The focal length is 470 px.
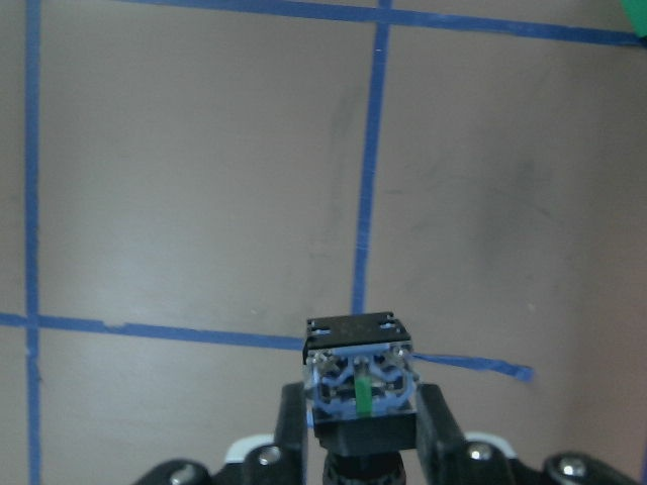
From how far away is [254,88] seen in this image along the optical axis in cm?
32.6

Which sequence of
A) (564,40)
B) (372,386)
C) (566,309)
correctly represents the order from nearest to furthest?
(372,386), (564,40), (566,309)

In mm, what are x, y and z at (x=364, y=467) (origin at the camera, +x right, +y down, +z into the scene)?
(12, 69, 146)

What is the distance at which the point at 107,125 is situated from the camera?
1.087ft

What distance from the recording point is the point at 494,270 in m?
0.342

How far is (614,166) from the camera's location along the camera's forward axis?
330mm

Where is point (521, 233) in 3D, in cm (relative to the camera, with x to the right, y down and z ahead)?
(14.1, -0.7, 33.8)

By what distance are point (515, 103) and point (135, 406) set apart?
14.07 inches

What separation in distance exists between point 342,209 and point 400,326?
0.634ft

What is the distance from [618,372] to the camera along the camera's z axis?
35.1 centimetres

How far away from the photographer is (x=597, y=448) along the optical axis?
359 mm

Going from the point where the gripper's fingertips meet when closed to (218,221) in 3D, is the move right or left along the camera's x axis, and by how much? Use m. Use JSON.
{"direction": "left", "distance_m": 0.089}

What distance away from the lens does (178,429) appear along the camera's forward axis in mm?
363

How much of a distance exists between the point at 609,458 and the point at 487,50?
0.320m

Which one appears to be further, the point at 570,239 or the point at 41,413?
the point at 41,413

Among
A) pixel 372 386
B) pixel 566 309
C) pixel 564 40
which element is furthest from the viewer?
pixel 566 309

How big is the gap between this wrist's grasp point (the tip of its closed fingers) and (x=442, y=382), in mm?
213

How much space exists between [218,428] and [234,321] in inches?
3.42

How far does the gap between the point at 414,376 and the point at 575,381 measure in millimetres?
272

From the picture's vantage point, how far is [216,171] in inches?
13.18

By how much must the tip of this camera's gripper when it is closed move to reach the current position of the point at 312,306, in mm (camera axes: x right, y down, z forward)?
(-21, -12, 187)

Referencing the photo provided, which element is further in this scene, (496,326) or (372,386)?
(496,326)

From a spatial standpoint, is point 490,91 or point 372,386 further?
point 490,91

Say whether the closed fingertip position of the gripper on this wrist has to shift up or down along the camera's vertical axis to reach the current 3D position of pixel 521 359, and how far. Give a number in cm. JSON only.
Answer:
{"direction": "down", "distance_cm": 2.8}

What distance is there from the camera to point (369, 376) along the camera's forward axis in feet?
0.458

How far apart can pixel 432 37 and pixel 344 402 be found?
0.268m

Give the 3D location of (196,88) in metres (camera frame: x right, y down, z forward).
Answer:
(-0.089, -0.109, 0.327)
